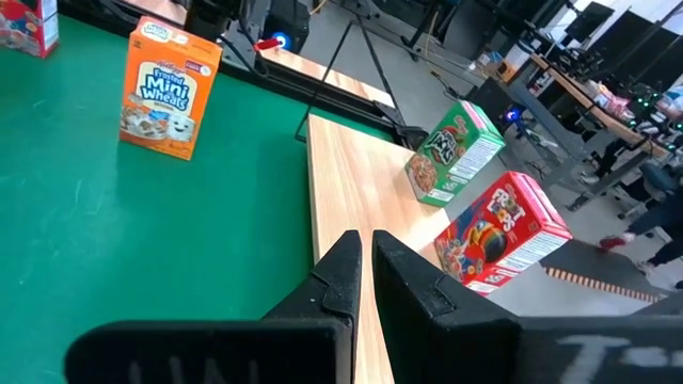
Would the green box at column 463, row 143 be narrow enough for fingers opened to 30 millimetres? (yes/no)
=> No.
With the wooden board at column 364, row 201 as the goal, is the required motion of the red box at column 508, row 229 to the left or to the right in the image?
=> Left.
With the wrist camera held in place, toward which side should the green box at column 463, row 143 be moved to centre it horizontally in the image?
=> Left.
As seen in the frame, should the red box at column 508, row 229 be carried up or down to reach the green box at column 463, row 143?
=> Up.
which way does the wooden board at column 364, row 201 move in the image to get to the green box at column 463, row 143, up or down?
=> Up.
